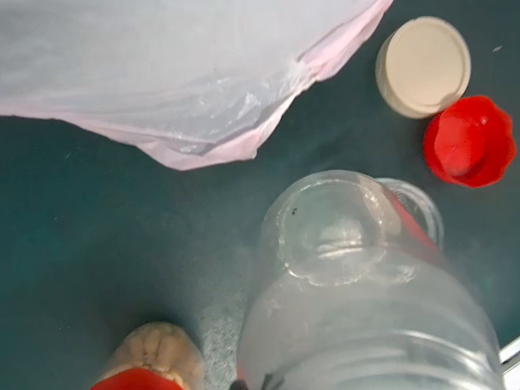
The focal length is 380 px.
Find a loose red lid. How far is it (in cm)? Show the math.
Pixel: (469, 140)
Opposite edges: (440, 113), (503, 176)
Apparent size = √((503 − 440)² + (176 − 113)²) = 89 px
True size ≈ 7.4 cm
Depth = focal length × true size / apparent size = 380 × 7.4 / 89 = 31.6 cm
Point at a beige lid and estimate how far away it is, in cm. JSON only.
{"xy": [423, 66], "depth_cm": 32.7}
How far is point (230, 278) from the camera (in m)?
0.32
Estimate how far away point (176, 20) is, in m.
0.08
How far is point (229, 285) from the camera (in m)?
0.32
